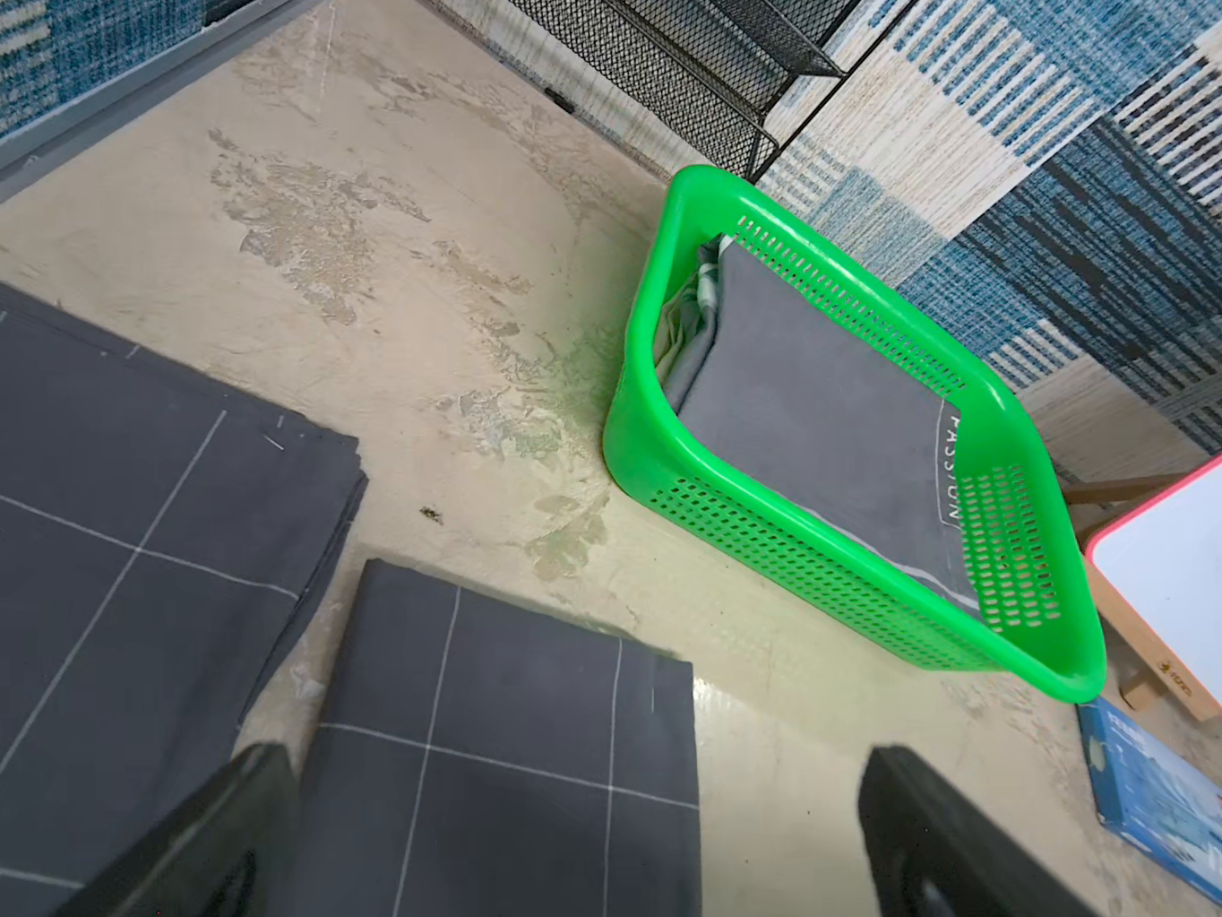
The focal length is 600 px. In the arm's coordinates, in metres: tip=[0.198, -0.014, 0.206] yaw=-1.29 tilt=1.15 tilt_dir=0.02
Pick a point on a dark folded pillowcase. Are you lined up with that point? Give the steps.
Dark folded pillowcase: pixel (494, 751)
Spot straight below the gripper: (351, 840)
Offset right in the image ≈ 0.055 m
Offset up in the image ≈ 0.032 m
Image right, in the arm's axes = (cos(yaw), sin(yaw)) = (cos(-1.29), sin(-1.29)) = (0.277, -0.961)
Image up, in the arm's axes = (-sin(yaw), cos(yaw)) = (0.961, 0.277)
Move = offset right * image right + offset up * image up = 0.055 * (0.277, -0.961) + 0.032 * (0.961, 0.277) = (0.046, -0.044) m
Goal = tip + move = (0.198, -0.014) + (0.046, -0.044) = (0.244, -0.058) m
Length of the move = sqrt(0.046^2 + (-0.044)^2) = 0.064 m
Lined up (within 0.02 m)? 0.064 >= 0.02, so no
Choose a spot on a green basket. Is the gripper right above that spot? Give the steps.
Green basket: pixel (645, 359)
Spot straight below the gripper: (351, 840)
Offset right in the image ≈ 0.087 m
Offset up in the image ≈ 0.193 m
Image right, in the arm's axes = (cos(yaw), sin(yaw)) = (cos(-1.29), sin(-1.29)) = (0.277, -0.961)
Image up, in the arm's axes = (-sin(yaw), cos(yaw)) = (0.961, 0.277)
Move = offset right * image right + offset up * image up = 0.087 * (0.277, -0.961) + 0.193 * (0.961, 0.277) = (0.210, -0.030) m
Goal = tip + move = (0.198, -0.014) + (0.210, -0.030) = (0.408, -0.044) m
Length of the move = sqrt(0.210^2 + (-0.030)^2) = 0.212 m
Lined up (within 0.02 m)? 0.212 >= 0.02, so no
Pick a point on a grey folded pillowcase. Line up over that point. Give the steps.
Grey folded pillowcase: pixel (812, 396)
Spot straight below the gripper: (351, 840)
Offset right in the image ≈ 0.247 m
Offset up in the image ≈ 0.248 m
Image right, in the arm's axes = (cos(yaw), sin(yaw)) = (cos(-1.29), sin(-1.29)) = (0.277, -0.961)
Image up, in the arm's axes = (-sin(yaw), cos(yaw)) = (0.961, 0.277)
Move = offset right * image right + offset up * image up = 0.247 * (0.277, -0.961) + 0.248 * (0.961, 0.277) = (0.307, -0.169) m
Goal = tip + move = (0.198, -0.014) + (0.307, -0.169) = (0.505, -0.183) m
Length of the move = sqrt(0.307^2 + (-0.169)^2) = 0.350 m
Lined up already (within 0.02 m)? 0.350 >= 0.02, so no
